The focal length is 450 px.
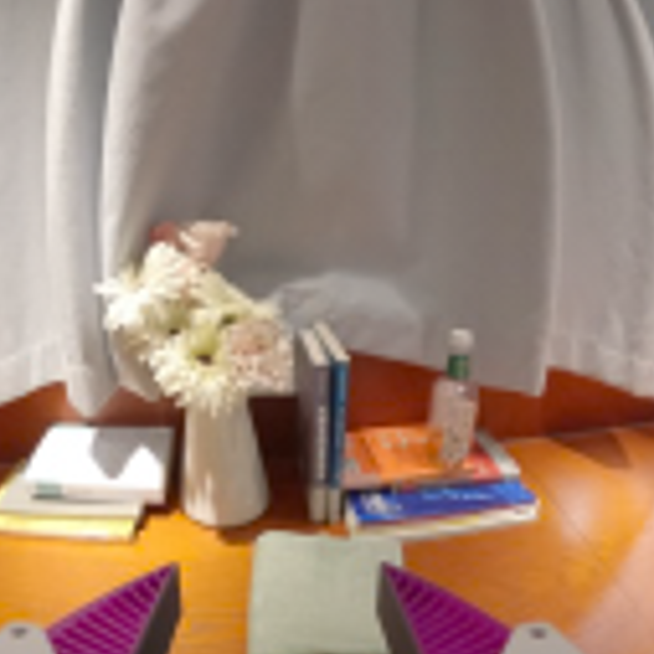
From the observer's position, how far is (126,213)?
470mm

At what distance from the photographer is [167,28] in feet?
1.37

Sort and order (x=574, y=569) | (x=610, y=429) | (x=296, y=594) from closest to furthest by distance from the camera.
1. (x=296, y=594)
2. (x=574, y=569)
3. (x=610, y=429)

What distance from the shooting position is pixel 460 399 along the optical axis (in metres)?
0.60

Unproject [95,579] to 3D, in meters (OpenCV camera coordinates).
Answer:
(-0.287, 0.310, 0.445)

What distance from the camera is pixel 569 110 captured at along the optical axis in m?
0.64

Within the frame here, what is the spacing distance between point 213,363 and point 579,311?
0.63 meters

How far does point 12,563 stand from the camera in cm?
44.0

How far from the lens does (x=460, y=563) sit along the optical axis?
0.51 meters

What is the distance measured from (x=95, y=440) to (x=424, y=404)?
554mm

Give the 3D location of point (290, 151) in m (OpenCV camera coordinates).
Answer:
(-0.045, -0.251, 0.608)

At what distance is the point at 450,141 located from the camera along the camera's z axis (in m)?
0.62

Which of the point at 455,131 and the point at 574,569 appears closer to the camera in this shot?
the point at 574,569

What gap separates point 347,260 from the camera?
689 millimetres

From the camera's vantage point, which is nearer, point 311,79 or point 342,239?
point 311,79

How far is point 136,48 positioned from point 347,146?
0.32 meters

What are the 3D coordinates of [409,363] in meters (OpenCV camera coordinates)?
(0.137, 0.057, 0.739)

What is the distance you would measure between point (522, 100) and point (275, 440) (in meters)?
0.66

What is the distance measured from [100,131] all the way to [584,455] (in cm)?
95.1

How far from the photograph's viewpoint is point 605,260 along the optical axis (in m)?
0.67

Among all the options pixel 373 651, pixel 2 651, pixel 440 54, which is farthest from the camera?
pixel 440 54

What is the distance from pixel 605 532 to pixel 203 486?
0.61 metres

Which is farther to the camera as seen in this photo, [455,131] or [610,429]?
[610,429]
